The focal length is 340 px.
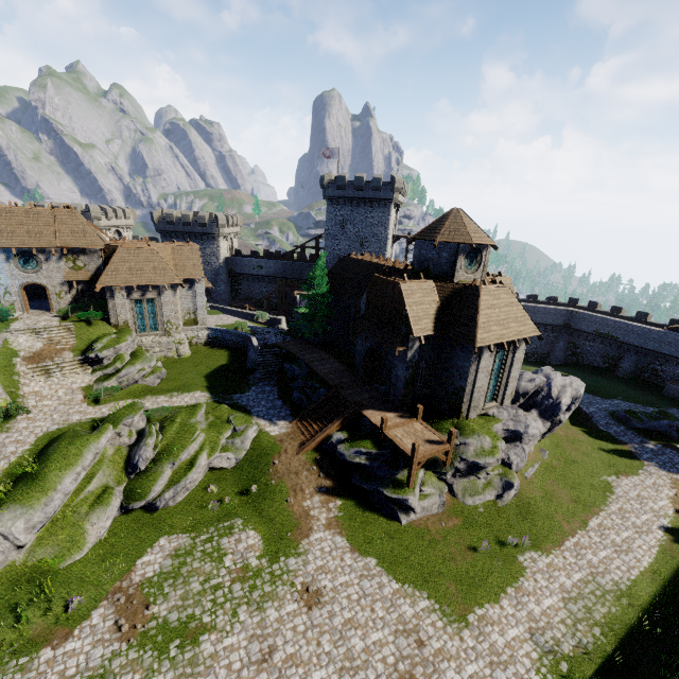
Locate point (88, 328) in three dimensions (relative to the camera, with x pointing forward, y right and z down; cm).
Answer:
(3078, -2275, -101)

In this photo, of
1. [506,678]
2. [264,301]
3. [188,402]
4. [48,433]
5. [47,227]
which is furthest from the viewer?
[264,301]

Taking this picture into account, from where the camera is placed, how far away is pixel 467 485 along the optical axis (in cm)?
2189

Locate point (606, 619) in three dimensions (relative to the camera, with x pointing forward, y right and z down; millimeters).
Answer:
(16016, 12587, 13188)

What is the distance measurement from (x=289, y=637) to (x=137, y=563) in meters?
8.49

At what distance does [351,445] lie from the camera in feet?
73.0

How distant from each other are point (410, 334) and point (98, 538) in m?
21.1

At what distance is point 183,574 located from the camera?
656 inches

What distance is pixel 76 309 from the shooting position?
31734 mm

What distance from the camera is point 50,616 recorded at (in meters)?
14.5

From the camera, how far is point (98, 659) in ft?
43.9

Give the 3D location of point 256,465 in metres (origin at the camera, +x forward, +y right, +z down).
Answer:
(22.75, -5.58, 8.42)

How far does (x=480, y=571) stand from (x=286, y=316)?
48.1m

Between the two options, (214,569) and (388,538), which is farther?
(388,538)

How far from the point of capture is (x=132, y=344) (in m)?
31.0

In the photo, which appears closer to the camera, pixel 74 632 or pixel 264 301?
pixel 74 632

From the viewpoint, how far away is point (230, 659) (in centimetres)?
1363

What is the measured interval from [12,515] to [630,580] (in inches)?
1217

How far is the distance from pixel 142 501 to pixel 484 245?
27.7m

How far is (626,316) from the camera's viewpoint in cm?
4694

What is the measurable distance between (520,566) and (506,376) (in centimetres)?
1196

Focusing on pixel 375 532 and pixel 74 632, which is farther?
pixel 375 532

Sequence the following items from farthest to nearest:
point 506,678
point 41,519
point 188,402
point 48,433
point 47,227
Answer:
point 47,227
point 188,402
point 48,433
point 41,519
point 506,678
